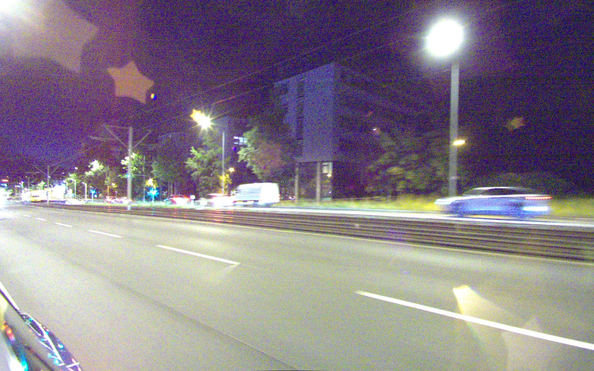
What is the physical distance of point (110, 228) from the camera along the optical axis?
12.4 m

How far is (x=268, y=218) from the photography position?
1505cm

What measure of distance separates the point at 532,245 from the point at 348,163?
4135cm

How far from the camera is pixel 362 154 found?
50.3 meters

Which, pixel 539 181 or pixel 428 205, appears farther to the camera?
pixel 539 181

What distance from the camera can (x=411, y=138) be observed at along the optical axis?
112 feet

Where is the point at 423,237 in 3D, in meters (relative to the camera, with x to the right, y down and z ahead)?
(3.91, 1.53, 9.17)

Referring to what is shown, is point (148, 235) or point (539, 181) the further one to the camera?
point (539, 181)

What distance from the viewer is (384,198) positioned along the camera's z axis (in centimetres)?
3399

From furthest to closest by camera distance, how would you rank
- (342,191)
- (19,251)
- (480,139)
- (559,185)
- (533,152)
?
(480,139), (342,191), (533,152), (559,185), (19,251)

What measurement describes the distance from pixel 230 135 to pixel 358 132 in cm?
3050

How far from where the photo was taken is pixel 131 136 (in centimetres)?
2714

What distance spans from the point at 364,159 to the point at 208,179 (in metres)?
25.2

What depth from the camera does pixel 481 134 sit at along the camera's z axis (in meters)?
61.8

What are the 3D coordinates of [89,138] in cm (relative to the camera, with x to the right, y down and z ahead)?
(-1626, -360, 2470)

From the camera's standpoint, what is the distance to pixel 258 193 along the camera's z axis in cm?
3380

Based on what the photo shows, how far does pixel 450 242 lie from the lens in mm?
8312

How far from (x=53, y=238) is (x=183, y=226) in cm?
410

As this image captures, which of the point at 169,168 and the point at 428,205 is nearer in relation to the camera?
the point at 428,205

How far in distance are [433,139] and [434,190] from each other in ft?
17.4

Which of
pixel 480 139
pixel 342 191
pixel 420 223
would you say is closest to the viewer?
pixel 420 223

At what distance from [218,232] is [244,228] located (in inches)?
35.5

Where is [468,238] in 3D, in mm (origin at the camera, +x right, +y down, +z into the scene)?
(4806, 1429, 8441)
